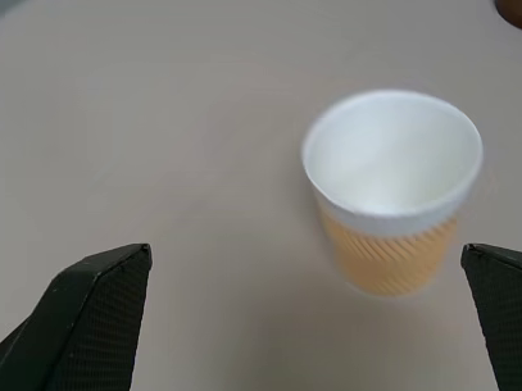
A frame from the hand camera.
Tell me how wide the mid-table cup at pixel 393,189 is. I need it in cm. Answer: 7 centimetres
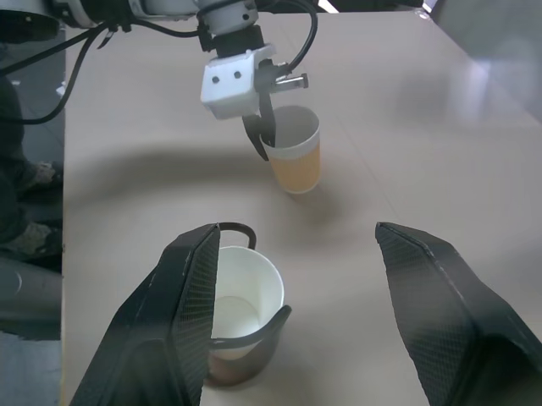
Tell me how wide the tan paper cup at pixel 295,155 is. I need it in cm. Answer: 6 centimetres
